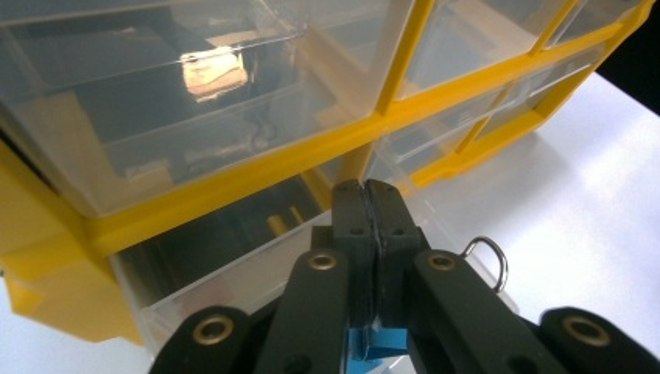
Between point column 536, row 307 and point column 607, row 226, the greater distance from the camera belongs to point column 607, row 226.
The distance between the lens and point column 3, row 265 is 9 centimetres.
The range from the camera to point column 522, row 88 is 21 centimetres.
